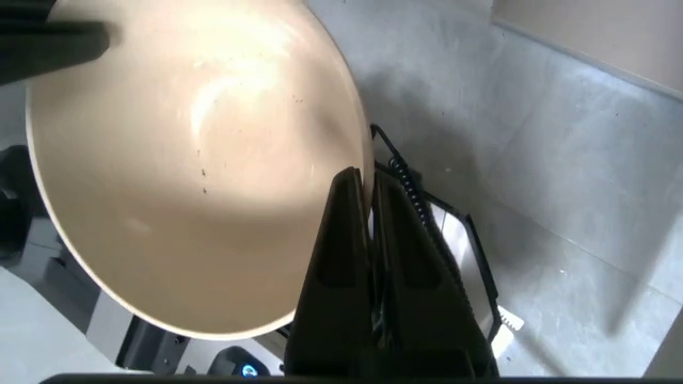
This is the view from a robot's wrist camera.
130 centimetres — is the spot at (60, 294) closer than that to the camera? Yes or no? yes
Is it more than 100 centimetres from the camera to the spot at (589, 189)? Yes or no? no
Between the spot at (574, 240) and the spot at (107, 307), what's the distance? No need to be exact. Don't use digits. seventy centimetres
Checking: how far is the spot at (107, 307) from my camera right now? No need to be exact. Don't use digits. forty-six centimetres
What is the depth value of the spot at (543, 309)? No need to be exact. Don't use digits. sixty-two centimetres
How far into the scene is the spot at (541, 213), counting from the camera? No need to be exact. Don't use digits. fifty-eight centimetres
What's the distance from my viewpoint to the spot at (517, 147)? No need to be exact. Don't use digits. fifty-eight centimetres
